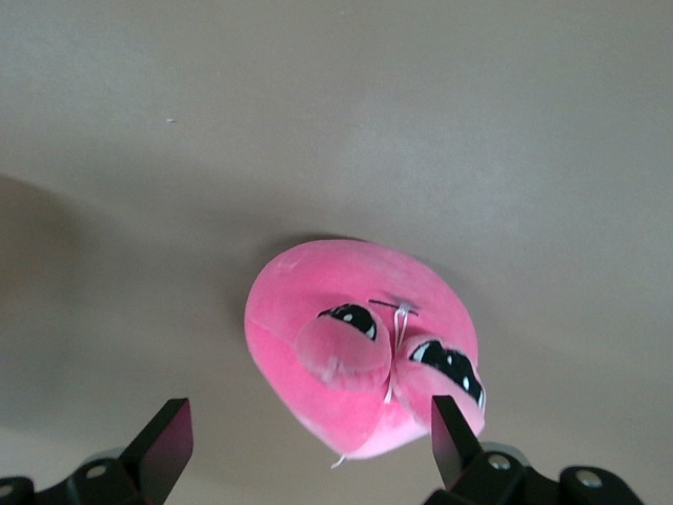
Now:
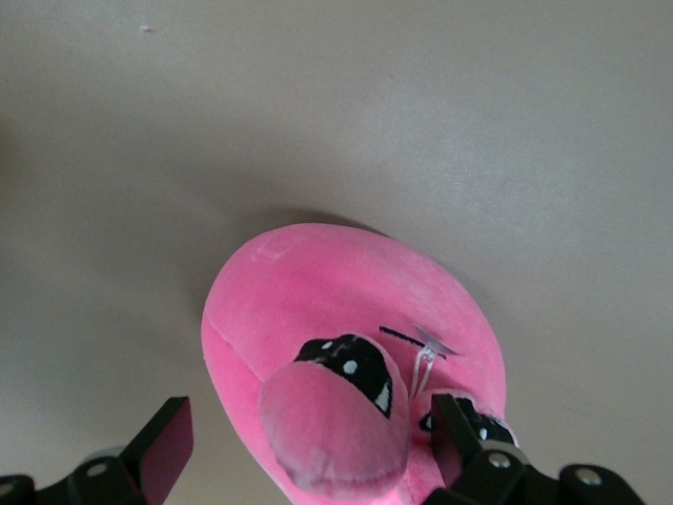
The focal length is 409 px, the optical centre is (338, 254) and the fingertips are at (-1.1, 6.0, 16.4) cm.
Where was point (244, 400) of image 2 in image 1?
[284, 365]
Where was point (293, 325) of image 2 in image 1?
[310, 308]
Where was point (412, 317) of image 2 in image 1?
[391, 291]
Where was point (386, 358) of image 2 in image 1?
[372, 313]
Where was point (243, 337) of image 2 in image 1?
[277, 323]
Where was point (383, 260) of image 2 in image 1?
[366, 257]
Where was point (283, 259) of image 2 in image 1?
[297, 267]
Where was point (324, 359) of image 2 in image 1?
[331, 314]
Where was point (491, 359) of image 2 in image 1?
[456, 316]
